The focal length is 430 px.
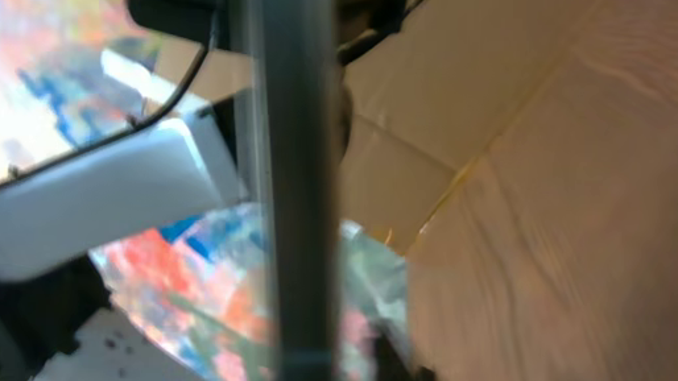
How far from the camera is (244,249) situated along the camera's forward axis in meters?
0.956

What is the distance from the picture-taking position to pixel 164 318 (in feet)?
3.550

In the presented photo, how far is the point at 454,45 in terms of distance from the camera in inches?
27.53

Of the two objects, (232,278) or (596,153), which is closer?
(596,153)

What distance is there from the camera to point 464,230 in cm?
66.9

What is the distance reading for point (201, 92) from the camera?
2.512 ft

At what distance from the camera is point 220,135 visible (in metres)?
0.213

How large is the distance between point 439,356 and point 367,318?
1.497ft

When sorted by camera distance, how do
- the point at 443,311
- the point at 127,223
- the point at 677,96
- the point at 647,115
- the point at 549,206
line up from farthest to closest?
the point at 443,311 → the point at 549,206 → the point at 647,115 → the point at 677,96 → the point at 127,223

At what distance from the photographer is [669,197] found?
34.4 cm

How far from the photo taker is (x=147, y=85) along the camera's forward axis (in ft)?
2.740

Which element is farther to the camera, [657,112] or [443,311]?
[443,311]

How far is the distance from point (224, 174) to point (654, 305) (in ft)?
1.010

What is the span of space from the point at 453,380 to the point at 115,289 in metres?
0.910

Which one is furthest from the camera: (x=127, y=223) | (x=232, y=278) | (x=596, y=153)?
(x=232, y=278)

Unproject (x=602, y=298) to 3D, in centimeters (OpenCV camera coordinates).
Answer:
(21.4, 8.8, 35.0)

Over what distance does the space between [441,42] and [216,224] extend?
586 mm

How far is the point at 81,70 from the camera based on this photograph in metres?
0.842

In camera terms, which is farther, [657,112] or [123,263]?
[123,263]

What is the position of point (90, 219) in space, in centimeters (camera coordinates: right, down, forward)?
(-14.2, 1.7, 24.0)

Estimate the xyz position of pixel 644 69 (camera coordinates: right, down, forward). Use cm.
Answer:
(32.2, -12.8, 46.1)

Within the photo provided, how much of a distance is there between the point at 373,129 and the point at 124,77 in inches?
19.73

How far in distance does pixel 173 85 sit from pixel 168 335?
66.4 cm
